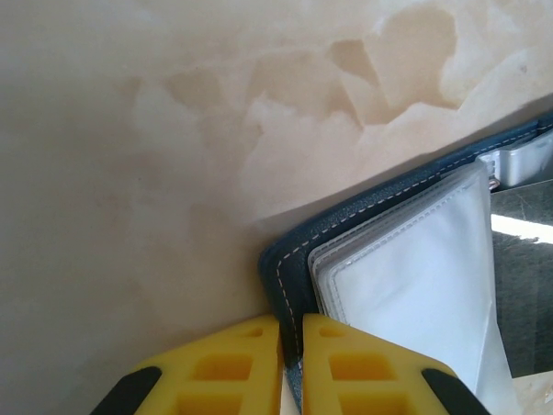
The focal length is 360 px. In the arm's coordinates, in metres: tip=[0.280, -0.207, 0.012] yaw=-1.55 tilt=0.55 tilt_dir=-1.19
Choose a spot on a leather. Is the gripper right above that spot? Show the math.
Leather: at (285, 274)
Where the gripper would land: (288, 328)
Error right in the image ≈ -0.004 m
Error up in the image ≈ 0.019 m
Image right, in the arm's axes = (cos(yaw), sin(yaw)) = (cos(-1.55), sin(-1.55)) = (0.021, -1.000)
Image up, in the arm's axes = (-sin(yaw), cos(yaw)) = (1.000, 0.021)
Move = error right × image right + error up × image up = -0.004 × (0.021, -1.000) + 0.019 × (1.000, 0.021) = (0.019, 0.004) m
Target = tip + move = (0.280, -0.207) + (0.019, 0.004) = (0.299, -0.203) m
Length of the move = √(0.019² + 0.004²) = 0.019 m
Lined up (within 0.02 m)? 0.019 < 0.02, so yes
